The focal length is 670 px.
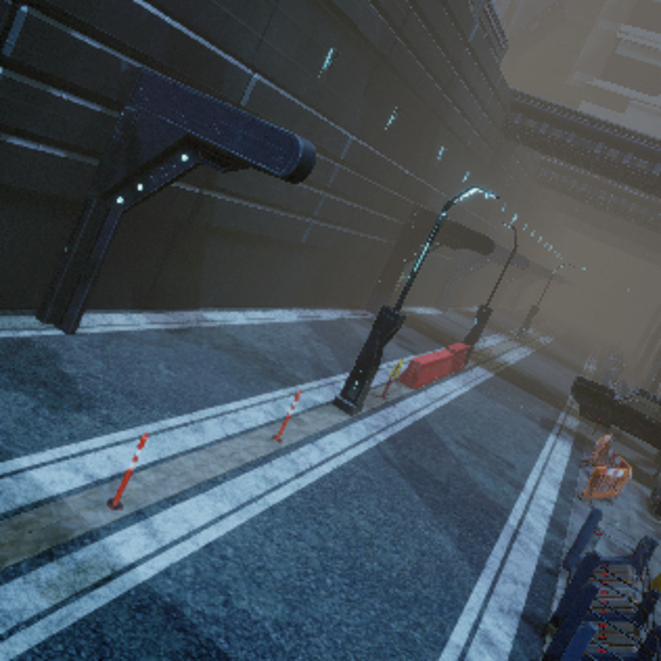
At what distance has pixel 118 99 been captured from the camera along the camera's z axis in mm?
10965

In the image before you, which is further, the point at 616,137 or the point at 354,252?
the point at 616,137

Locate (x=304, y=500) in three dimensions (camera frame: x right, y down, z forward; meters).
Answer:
(-0.44, 2.49, 10.58)

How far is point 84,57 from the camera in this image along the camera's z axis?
32.5 feet

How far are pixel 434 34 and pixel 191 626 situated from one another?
19.5 metres

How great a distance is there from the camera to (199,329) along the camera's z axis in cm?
1585

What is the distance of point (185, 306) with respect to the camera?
1673 cm

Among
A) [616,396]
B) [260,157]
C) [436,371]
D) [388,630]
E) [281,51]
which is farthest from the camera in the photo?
[616,396]

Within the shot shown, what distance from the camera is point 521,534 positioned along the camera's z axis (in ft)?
44.3

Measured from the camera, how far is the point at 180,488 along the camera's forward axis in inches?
362

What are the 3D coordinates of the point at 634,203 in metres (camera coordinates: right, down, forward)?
(19.93, -8.61, 44.66)

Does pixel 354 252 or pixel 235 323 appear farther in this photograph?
pixel 354 252

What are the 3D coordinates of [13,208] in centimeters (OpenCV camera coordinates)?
(-526, -205, 1058)

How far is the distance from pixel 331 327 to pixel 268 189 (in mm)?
6840

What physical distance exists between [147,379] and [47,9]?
6291 mm

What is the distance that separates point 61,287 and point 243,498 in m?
5.20

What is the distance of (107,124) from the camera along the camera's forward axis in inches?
436

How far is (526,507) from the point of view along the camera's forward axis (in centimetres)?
1503

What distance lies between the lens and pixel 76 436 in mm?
9147

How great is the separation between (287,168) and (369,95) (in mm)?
10816

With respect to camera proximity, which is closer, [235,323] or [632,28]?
[235,323]

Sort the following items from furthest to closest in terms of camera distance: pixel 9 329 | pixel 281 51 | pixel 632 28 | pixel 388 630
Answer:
pixel 632 28 > pixel 281 51 > pixel 9 329 > pixel 388 630

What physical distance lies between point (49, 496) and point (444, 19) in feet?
63.0
